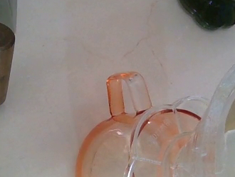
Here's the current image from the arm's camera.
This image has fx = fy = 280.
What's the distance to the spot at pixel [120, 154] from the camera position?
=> 248 millimeters
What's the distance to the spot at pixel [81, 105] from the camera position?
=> 258 millimeters
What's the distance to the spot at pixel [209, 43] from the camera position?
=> 349 millimeters
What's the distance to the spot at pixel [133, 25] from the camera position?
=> 312 millimeters
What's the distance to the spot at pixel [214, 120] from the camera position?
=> 89 millimeters
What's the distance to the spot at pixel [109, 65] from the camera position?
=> 284 millimeters
